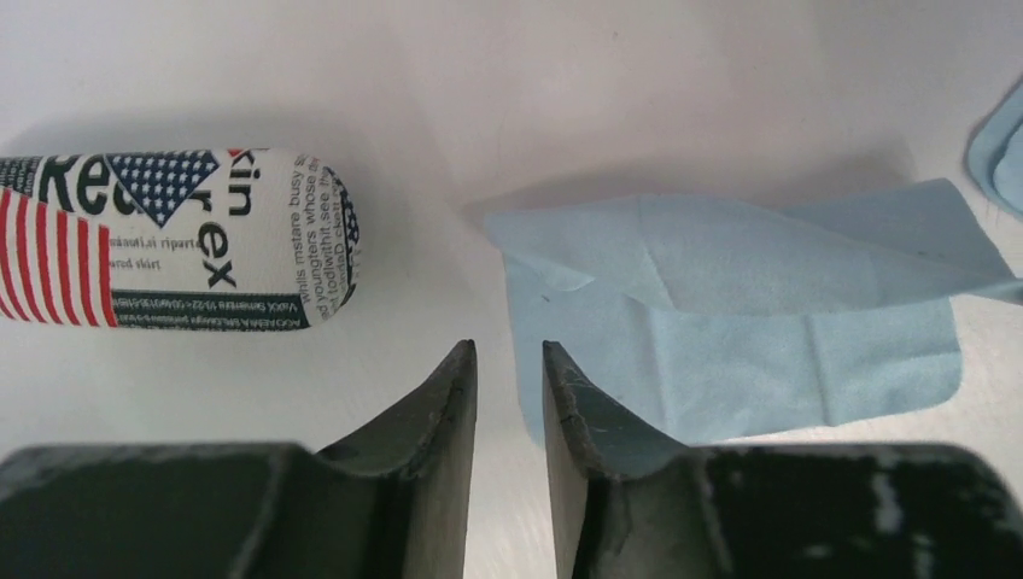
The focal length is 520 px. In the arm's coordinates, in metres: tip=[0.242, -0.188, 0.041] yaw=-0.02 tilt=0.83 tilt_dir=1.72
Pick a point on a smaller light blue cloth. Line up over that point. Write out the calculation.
Smaller light blue cloth: at (995, 147)
Going straight down, the gripper lands at: (526, 336)
Offset right in the image ≈ 0.138 m
Offset up in the image ≈ 0.059 m
Image right, in the arm's axes = (cos(yaw), sin(yaw)) = (cos(-0.02), sin(-0.02)) = (1.000, -0.020)
Image up, in the arm's axes = (-sin(yaw), cos(yaw)) = (0.020, 1.000)
Move = offset right × image right + offset up × image up = 0.138 × (1.000, -0.020) + 0.059 × (0.020, 1.000) = (0.139, 0.056) m
Target = tip + move = (0.242, -0.188) + (0.139, 0.056) = (0.381, -0.132) m
Length of the move = √(0.139² + 0.056²) = 0.150 m
Lined up already (within 0.02 m)? 0.150 ≥ 0.02, so no
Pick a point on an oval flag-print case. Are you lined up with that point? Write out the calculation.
Oval flag-print case: at (175, 240)
Going straight down, the gripper lands at: (526, 336)
Offset right in the image ≈ -0.104 m
Offset up in the image ≈ 0.034 m
Image right, in the arm's axes = (cos(yaw), sin(yaw)) = (cos(-0.02), sin(-0.02)) = (1.000, -0.020)
Image up, in the arm's axes = (-sin(yaw), cos(yaw)) = (0.020, 1.000)
Move = offset right × image right + offset up × image up = -0.104 × (1.000, -0.020) + 0.034 × (0.020, 1.000) = (-0.103, 0.036) m
Target = tip + move = (0.242, -0.188) + (-0.103, 0.036) = (0.139, -0.152) m
Length of the move = √((-0.103)² + 0.036²) = 0.109 m
Lined up (within 0.02 m)? 0.109 ≥ 0.02, so no
